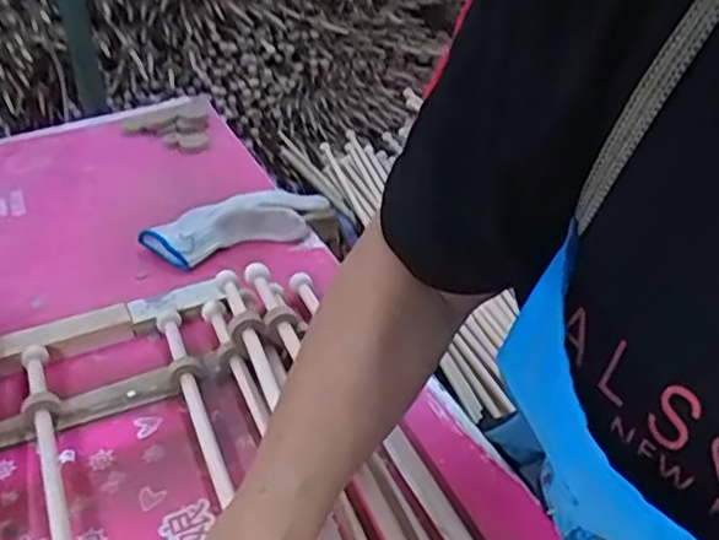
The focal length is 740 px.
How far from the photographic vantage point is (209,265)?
673 mm

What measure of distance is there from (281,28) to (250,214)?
1047 mm

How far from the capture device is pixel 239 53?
1612 millimetres

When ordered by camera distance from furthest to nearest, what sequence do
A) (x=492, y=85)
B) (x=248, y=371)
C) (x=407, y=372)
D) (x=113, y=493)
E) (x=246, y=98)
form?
(x=246, y=98) → (x=248, y=371) → (x=113, y=493) → (x=407, y=372) → (x=492, y=85)

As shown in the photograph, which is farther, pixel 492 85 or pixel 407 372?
pixel 407 372

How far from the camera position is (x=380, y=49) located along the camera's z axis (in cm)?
174.2

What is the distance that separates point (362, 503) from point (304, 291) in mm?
213

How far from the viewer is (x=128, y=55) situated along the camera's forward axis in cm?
150.0

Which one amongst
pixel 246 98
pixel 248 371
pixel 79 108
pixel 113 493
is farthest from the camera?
pixel 246 98

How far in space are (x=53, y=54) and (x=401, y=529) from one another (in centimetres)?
139.8

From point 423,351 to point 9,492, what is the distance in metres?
0.282

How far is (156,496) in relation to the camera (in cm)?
46.4

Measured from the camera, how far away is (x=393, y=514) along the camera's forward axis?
440 mm

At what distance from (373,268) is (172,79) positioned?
4.213 ft

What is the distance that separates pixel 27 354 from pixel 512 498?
14.24 inches

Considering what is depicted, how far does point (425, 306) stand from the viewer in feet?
1.396

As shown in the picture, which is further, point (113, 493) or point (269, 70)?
point (269, 70)

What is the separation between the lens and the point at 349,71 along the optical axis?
5.656ft

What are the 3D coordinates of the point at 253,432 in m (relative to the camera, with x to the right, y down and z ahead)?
(-0.074, 0.113, 0.511)

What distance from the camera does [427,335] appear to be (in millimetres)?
429

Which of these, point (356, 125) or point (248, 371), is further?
point (356, 125)

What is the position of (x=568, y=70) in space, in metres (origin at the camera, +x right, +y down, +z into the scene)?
(0.075, -0.072, 0.266)

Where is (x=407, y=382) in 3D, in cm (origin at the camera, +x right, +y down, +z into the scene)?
(2.8, 6.4, 42.0)
